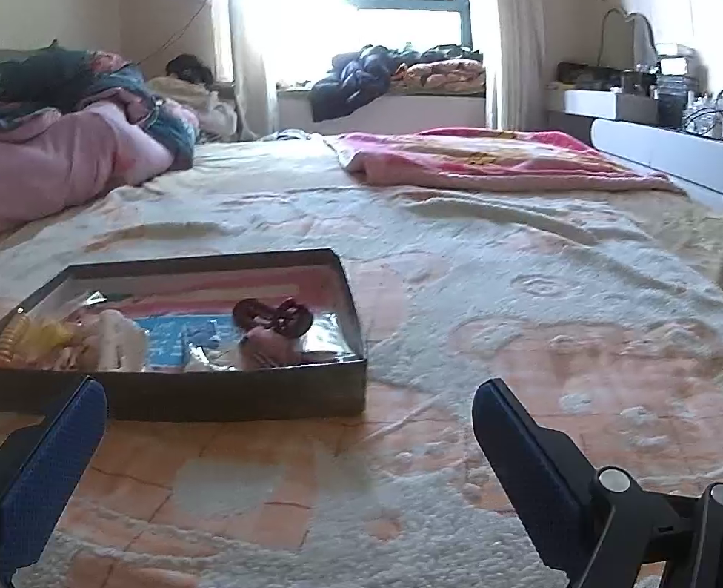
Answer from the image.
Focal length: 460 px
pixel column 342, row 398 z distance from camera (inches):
11.0
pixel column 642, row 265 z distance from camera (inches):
18.9
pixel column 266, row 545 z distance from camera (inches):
7.2
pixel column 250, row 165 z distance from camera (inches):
48.3
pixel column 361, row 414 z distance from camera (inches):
11.3
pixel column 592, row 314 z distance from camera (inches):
15.4
